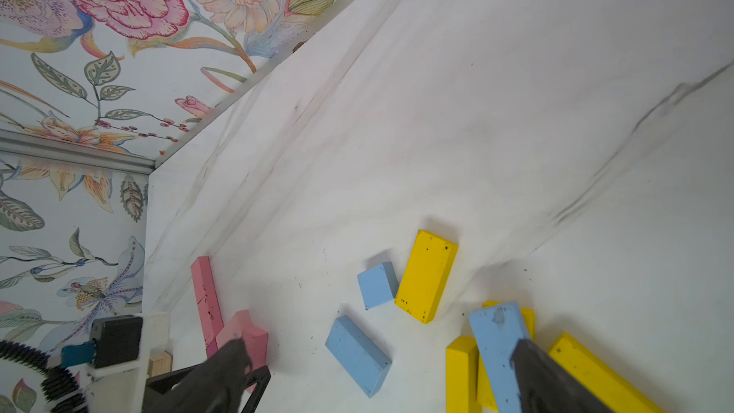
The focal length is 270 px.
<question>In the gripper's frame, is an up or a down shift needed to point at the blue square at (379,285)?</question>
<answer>To aim directly at the blue square at (379,285), the end effector must shift, in its own frame, down.</answer>
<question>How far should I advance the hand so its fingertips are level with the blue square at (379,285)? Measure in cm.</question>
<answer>About 11.6 centimetres along the axis.</answer>
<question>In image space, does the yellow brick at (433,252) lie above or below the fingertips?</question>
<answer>In the picture, the yellow brick at (433,252) is above the fingertips.</answer>
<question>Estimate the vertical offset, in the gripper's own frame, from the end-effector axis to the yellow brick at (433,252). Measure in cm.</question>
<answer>The TCP, moving up or down in the gripper's frame to center on the yellow brick at (433,252), needs to go 3.6 centimetres down.</answer>
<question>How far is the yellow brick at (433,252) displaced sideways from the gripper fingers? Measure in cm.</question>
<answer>4.2 centimetres right, roughly.</answer>
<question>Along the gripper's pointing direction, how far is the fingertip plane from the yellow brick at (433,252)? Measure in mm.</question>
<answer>That'd be 108 millimetres.</answer>
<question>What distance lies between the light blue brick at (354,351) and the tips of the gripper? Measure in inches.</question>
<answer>About 6.3 inches straight-line.</answer>
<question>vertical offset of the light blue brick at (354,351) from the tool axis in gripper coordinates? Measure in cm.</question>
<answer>The up/down move of the end effector in its own frame that lines it up with the light blue brick at (354,351) is 12.6 centimetres down.</answer>
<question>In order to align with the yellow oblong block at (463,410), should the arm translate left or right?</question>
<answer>For the yellow oblong block at (463,410), it's right.</answer>
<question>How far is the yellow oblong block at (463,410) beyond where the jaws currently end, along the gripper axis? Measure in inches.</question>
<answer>It's 1.4 inches.</answer>
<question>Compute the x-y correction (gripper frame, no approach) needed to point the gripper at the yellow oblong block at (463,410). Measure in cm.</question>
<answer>It's 5.3 centimetres right and 9.5 centimetres down in the gripper's frame.</answer>
